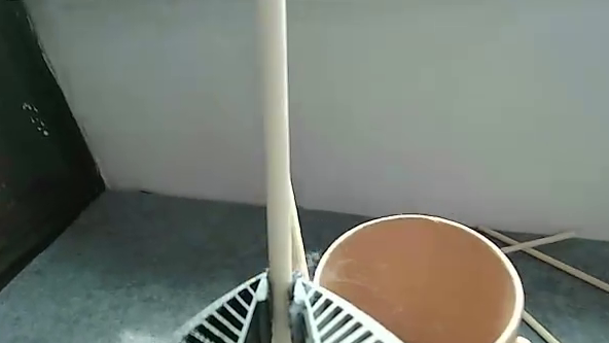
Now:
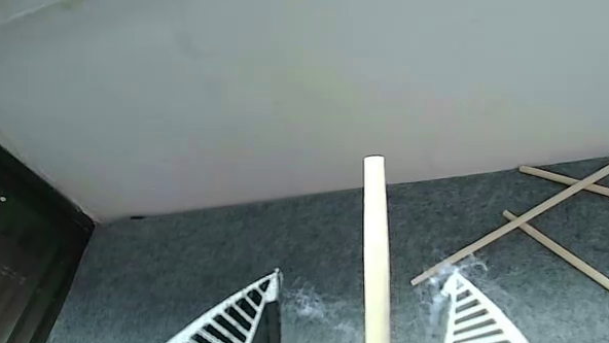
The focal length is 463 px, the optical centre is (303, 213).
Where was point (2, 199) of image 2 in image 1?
[45, 133]
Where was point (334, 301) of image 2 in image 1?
hidden
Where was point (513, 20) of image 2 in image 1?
[492, 94]
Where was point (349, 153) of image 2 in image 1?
[344, 177]
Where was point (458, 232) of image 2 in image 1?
hidden
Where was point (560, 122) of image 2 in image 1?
[513, 191]
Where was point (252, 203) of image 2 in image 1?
[250, 204]
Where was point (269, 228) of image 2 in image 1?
[258, 224]
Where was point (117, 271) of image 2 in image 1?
[113, 227]
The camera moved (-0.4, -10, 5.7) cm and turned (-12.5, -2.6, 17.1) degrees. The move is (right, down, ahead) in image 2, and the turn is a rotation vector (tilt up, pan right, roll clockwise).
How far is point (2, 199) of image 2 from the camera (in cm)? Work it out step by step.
Same point in image 1: (45, 133)
Lens distortion: small
With the camera's turn undone = (45, 133) rotated by (12.5, 2.6, -17.1) degrees = (34, 109)
Shift in y = 109 - 199 = -90 px
Pixels from centre = 109 - 213 = -104 px
Depth = (focal length * move down - pixels from centre * move ahead) / shift = (463 * (-10) - (-104) * 5.7) / (-90) = (-4630 - (-592.8)) / (-90) = -4037.2 / (-90) = 44.9 cm
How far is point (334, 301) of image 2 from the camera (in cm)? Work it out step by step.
Same point in image 1: hidden, so can't triangulate
Estimated depth ≈ 37.2 cm
